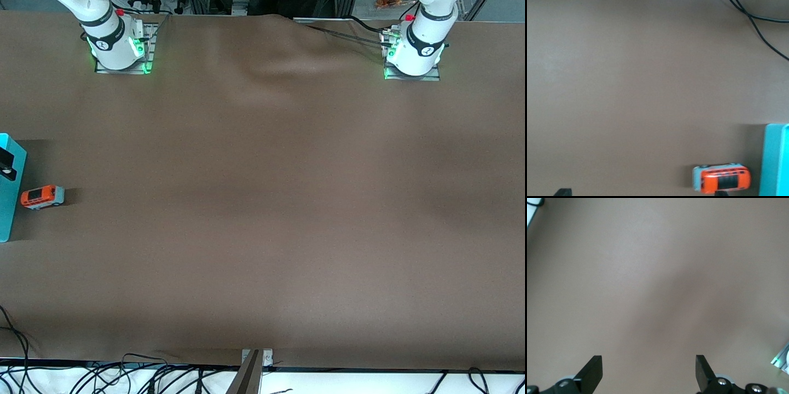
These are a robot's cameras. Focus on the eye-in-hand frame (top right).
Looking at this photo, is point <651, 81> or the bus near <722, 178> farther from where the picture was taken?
Point <651, 81>
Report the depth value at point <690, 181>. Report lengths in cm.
55.9 cm
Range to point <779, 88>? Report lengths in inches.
22.1 in
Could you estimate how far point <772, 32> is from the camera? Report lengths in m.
0.564 m
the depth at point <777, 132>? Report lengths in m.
0.510 m
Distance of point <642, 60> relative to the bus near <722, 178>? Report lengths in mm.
315 mm
